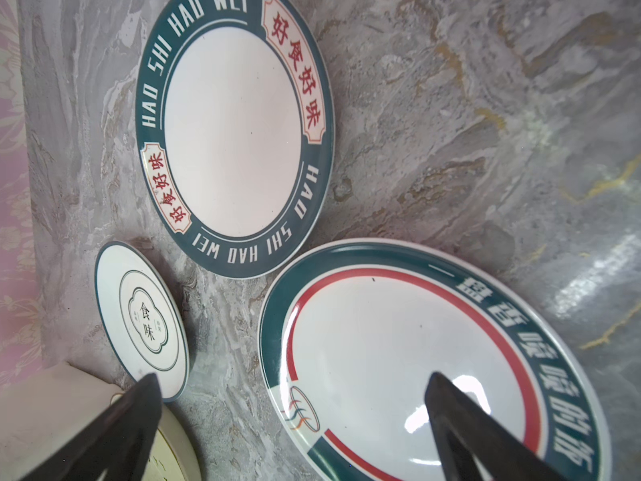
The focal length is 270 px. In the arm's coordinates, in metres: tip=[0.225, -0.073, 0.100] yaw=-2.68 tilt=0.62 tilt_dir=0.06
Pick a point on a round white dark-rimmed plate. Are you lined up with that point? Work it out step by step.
Round white dark-rimmed plate: at (378, 311)
Spot straight below the gripper: (364, 296)
Offset right in the picture ≈ 0.008 m
Offset up in the picture ≈ -0.007 m
Picture right, in the arm's axes = (cos(yaw), sin(yaw)) = (cos(-2.68), sin(-2.68)) = (-0.895, -0.445)
Picture up, in the arm's axes = (-sin(yaw), cos(yaw)) = (0.445, -0.895)
Move = offset right · picture right + offset up · picture up = 0.008 · (-0.895, -0.445) + (-0.007) · (0.445, -0.895) = (-0.010, 0.003) m
Target = tip + move = (0.225, -0.073) + (-0.010, 0.003) = (0.215, -0.070) m
Length of the move = √((-0.010)² + 0.003²) = 0.010 m
Lined up (within 0.02 m)? 0.010 < 0.02, so yes
